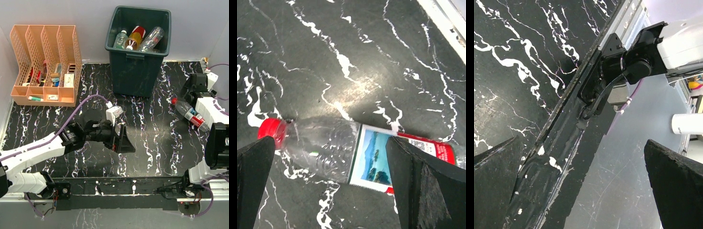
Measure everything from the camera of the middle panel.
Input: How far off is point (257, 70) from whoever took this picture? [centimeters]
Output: 24.9 cm
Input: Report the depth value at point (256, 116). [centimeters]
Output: 25.1 cm
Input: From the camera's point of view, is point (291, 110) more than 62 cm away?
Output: no
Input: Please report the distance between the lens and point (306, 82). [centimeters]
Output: 24.8 cm
